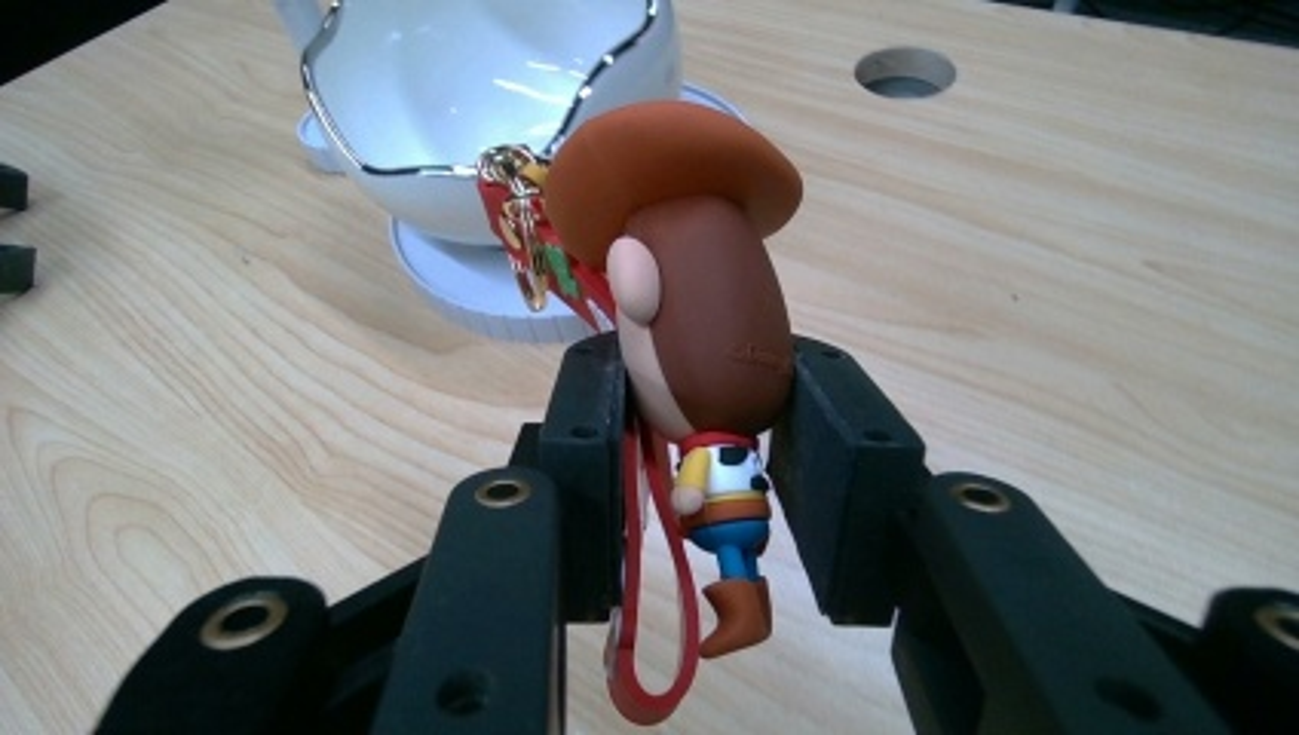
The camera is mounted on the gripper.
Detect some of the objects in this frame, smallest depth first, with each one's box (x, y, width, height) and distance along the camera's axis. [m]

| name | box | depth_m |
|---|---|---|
| white round saucer | [389, 83, 355, 260] | 0.265 |
| white ceramic cup | [276, 0, 404, 245] | 0.278 |

